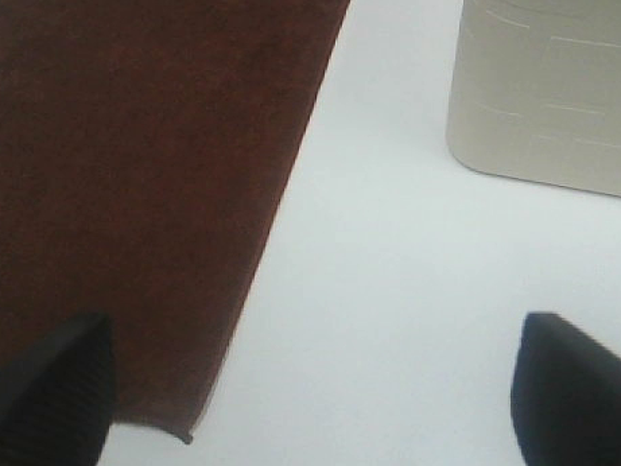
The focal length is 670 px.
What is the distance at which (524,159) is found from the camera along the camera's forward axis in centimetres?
45.4

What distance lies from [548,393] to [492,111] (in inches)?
13.49

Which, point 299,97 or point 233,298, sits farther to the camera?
point 299,97

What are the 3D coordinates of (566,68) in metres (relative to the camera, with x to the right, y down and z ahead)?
(0.146, -0.094, 0.380)

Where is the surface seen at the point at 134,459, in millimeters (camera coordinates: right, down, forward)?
(-91, 116, 359)

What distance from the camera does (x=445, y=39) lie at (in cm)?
56.4

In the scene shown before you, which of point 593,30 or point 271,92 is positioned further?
point 271,92

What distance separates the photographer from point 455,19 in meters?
0.581

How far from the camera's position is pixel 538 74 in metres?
0.389

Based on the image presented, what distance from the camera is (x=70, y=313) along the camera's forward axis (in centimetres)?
40.6

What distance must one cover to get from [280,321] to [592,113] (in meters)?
0.225

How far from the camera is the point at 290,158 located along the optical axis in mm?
481

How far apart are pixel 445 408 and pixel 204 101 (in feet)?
0.937

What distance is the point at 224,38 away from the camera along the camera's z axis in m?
0.558

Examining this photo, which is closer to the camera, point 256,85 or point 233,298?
point 233,298

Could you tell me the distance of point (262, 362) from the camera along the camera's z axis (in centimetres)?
39.0

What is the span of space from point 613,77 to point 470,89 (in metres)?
0.083

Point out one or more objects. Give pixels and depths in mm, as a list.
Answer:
- beige bin [604, 76]: 378 mm
